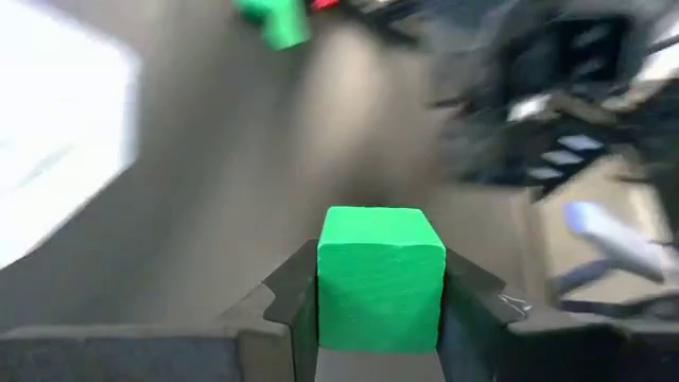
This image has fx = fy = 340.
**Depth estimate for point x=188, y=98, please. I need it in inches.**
The camera is 12.5 inches from point x=188, y=98.

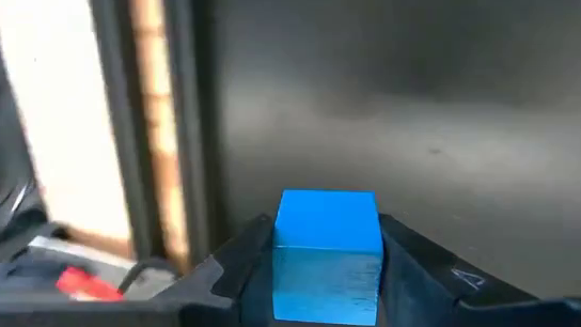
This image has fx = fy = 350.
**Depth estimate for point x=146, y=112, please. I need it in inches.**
The camera is 9.8 inches from point x=146, y=112.

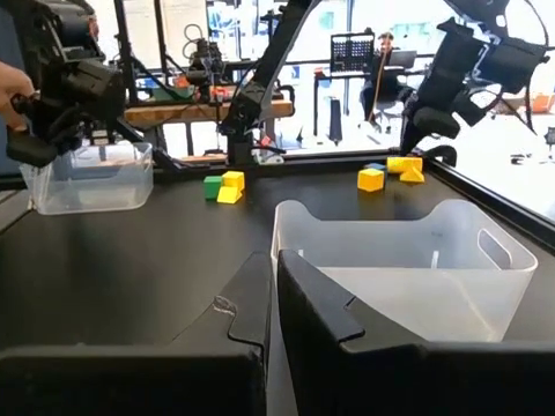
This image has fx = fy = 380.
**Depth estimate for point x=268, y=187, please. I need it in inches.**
The camera is 27.5 inches from point x=268, y=187.

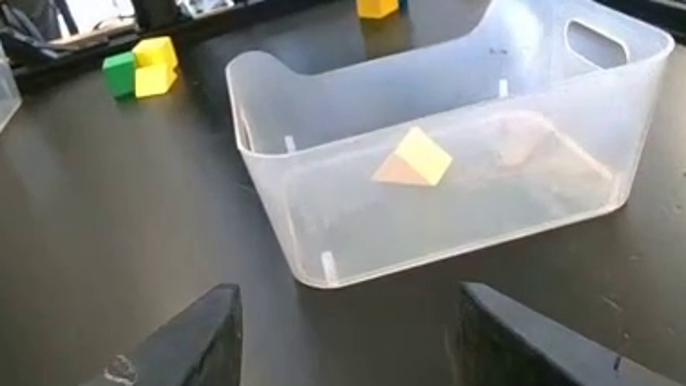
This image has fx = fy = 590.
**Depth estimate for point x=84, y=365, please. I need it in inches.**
The camera is 10.3 inches from point x=84, y=365.

